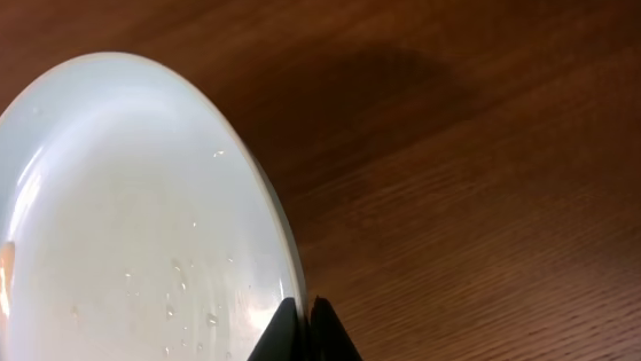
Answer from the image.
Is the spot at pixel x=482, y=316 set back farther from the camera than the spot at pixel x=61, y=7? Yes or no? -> no
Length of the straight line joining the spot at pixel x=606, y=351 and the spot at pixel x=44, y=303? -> About 0.26m apart.
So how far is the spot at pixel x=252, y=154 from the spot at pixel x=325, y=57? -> Looks like 0.07m.
